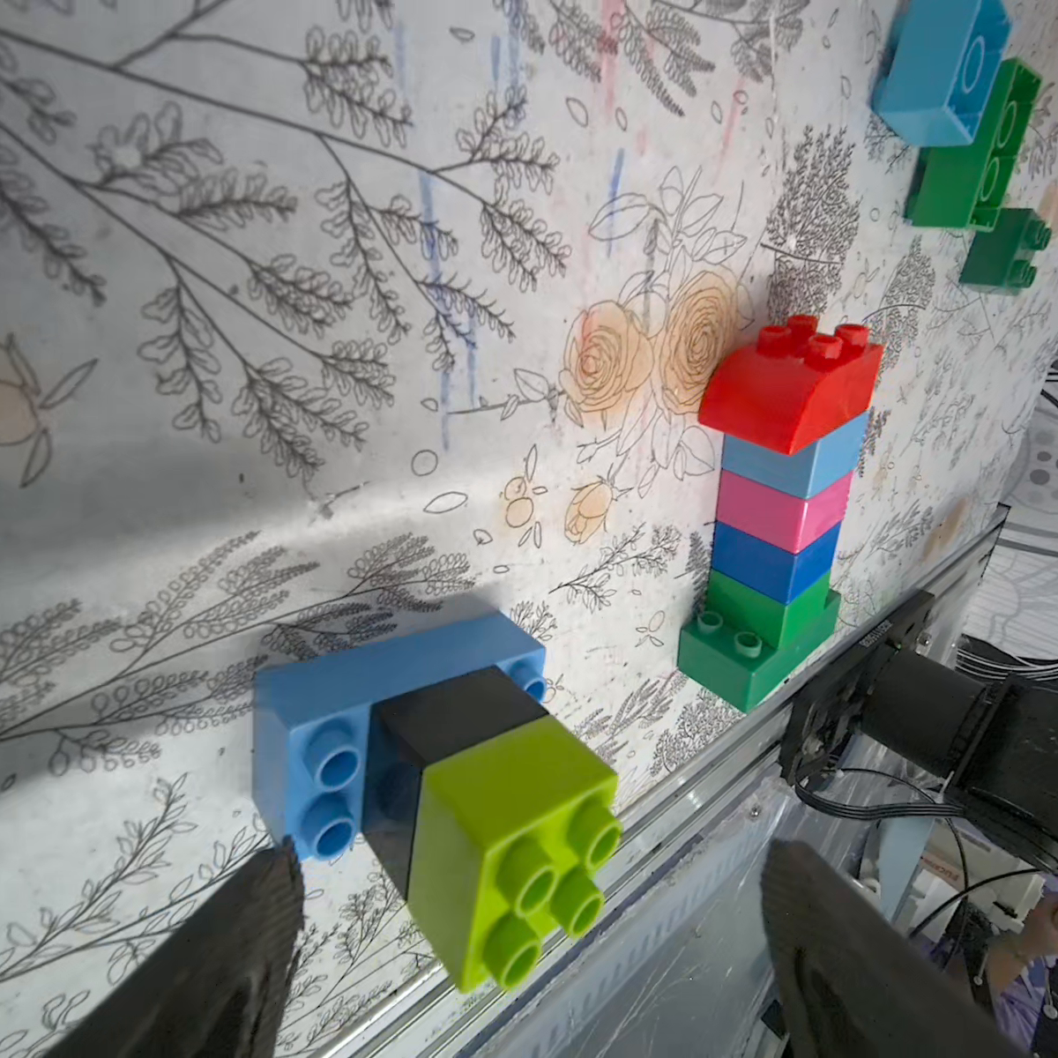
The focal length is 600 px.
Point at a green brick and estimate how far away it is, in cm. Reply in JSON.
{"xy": [514, 843], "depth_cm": 9.5}
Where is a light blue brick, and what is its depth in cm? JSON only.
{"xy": [949, 34], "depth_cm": 17.3}
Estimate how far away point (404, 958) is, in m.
0.187
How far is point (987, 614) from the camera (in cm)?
65.9
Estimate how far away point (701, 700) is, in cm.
26.5
